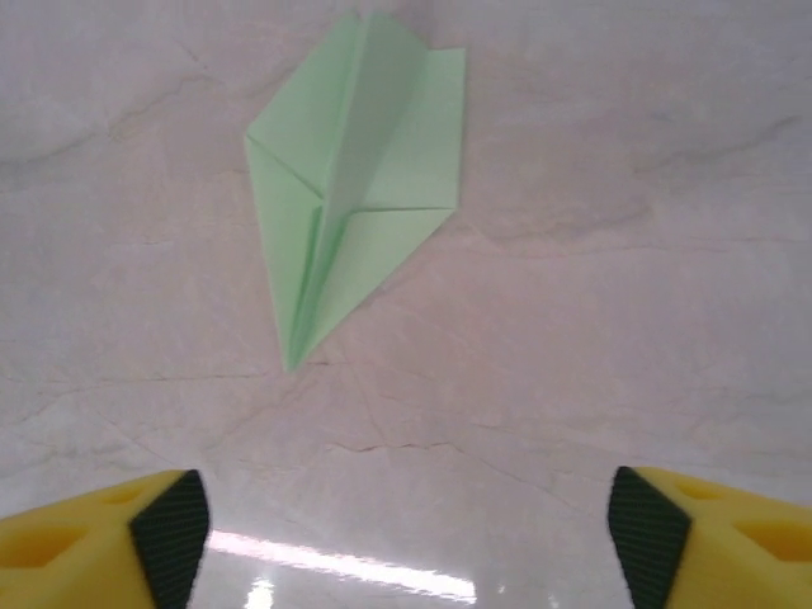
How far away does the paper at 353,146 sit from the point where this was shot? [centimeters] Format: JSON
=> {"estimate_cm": 28.9}
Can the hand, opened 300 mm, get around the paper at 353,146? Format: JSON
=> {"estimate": true}
